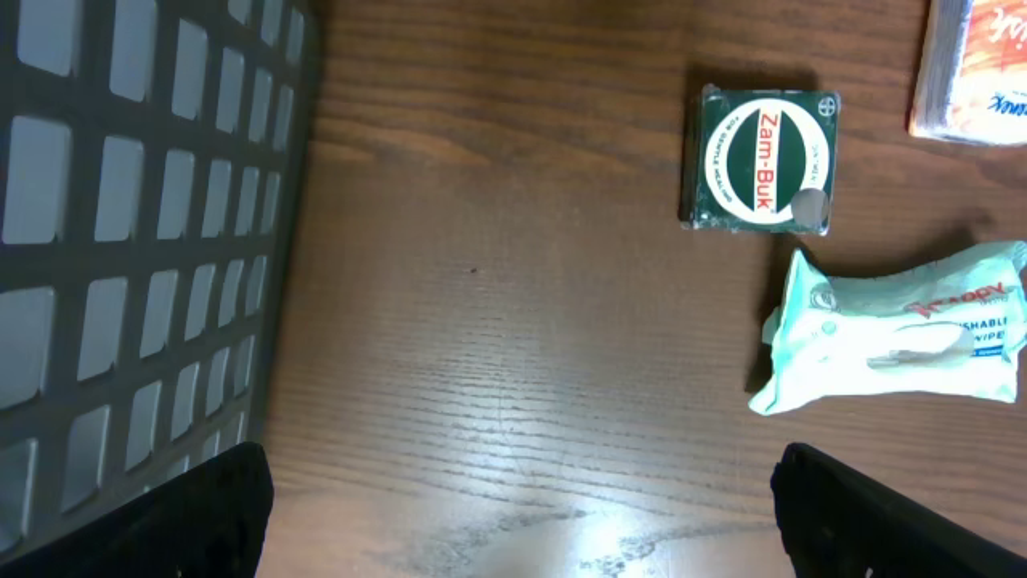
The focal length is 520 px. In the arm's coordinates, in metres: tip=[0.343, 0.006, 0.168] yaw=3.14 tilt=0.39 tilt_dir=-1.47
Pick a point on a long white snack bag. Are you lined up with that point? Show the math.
Long white snack bag: at (918, 329)
Where the gripper would land: (529, 331)
Gap right in the image ≈ 0.170 m
Gap up in the image ≈ 0.009 m
Image right, in the arm's axes = (cos(yaw), sin(yaw)) = (cos(3.14), sin(3.14)) = (-1.000, 0.002)
Image up, in the arm's axes = (-sin(yaw), cos(yaw)) = (-0.002, -1.000)
Move = gap right × image right + gap up × image up = 0.170 × (-1.000, 0.002) + 0.009 × (-0.002, -1.000) = (-0.170, -0.009) m
Goal = tip + move = (0.343, 0.006) + (-0.170, -0.009) = (0.173, -0.003) m
Length of the move = √((-0.170)² + (-0.009)²) = 0.170 m
Lined up (within 0.02 m)? 0.170 ≥ 0.02, so no
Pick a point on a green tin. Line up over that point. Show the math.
Green tin: at (761, 153)
Where the gripper would land: (529, 331)
Gap right in the image ≈ 0.104 m
Gap up in the image ≈ 0.086 m
Image right, in the arm's axes = (cos(yaw), sin(yaw)) = (cos(3.14), sin(3.14)) = (-1.000, 0.002)
Image up, in the arm's axes = (-sin(yaw), cos(yaw)) = (-0.002, -1.000)
Move = gap right × image right + gap up × image up = 0.104 × (-1.000, 0.002) + 0.086 × (-0.002, -1.000) = (-0.104, -0.086) m
Goal = tip + move = (0.343, 0.006) + (-0.104, -0.086) = (0.239, -0.080) m
Length of the move = √((-0.104)² + (-0.086)²) = 0.135 m
Lined up before moving (within 0.02 m)? 0.135 ≥ 0.02, so no
